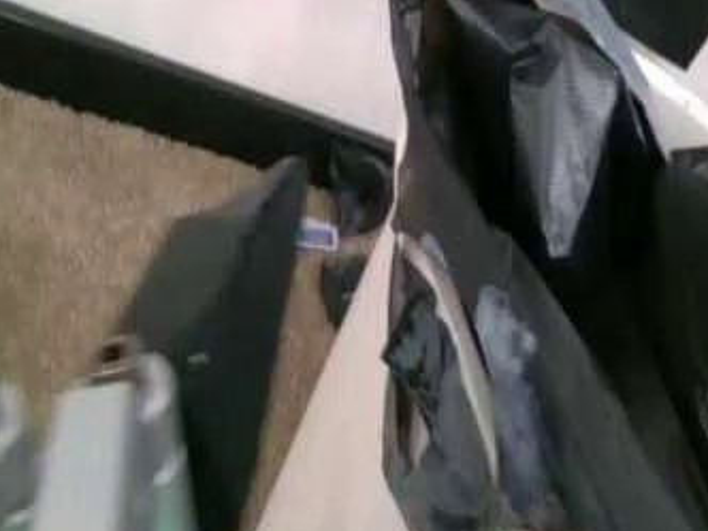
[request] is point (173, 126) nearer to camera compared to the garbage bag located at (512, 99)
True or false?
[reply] false
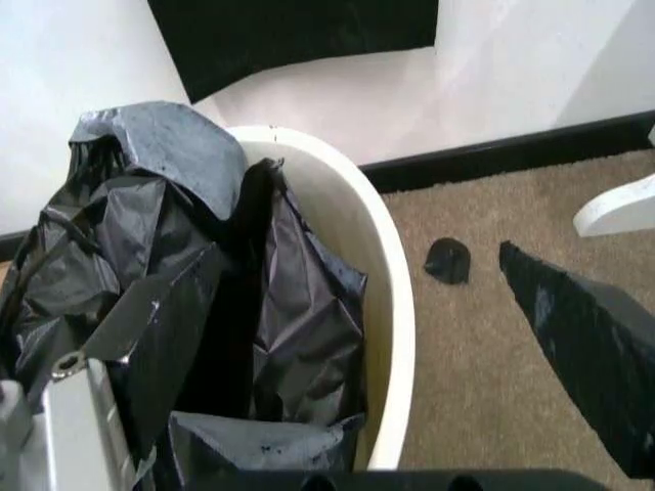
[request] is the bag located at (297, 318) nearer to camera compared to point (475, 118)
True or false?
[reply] true
